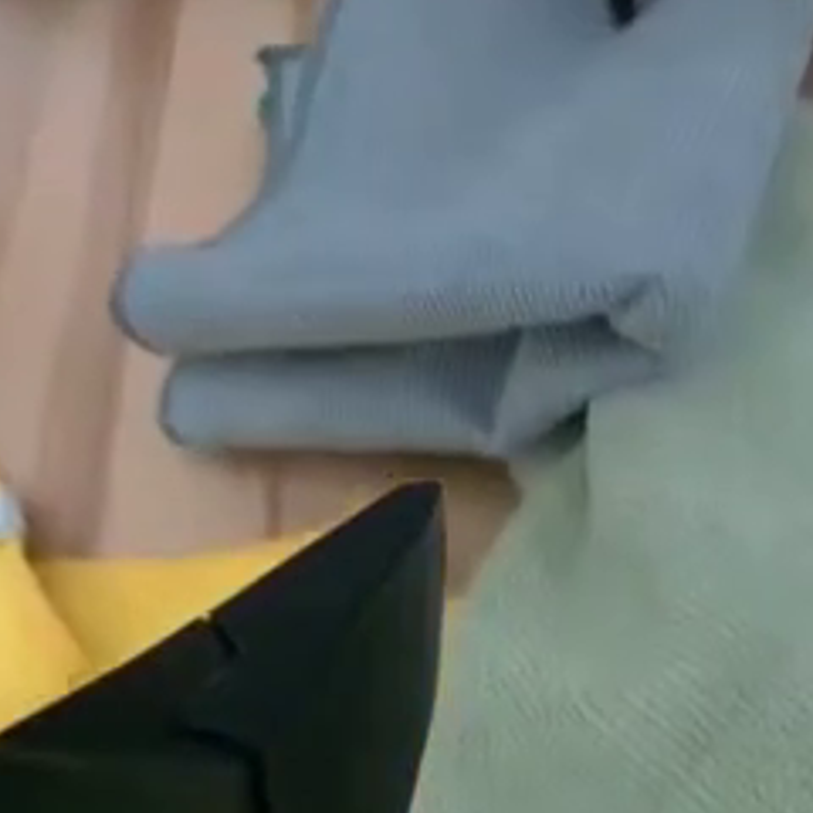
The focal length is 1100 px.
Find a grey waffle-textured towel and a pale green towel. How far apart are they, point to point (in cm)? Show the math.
Grey waffle-textured towel: pixel (469, 272), depth ≈ 21.4 cm
Pale green towel: pixel (685, 784), depth ≈ 16.2 cm
Difference across the image ≈ 8.6 cm
Depth difference = 21.4 − 16.2 = 5.2 cm
Distance = √(difference across the image² + depth difference²) = √(8.6² + 5.2²) = 10.0 cm
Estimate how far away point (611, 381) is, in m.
0.211
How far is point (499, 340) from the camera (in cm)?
22.7
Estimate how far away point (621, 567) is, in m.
0.176
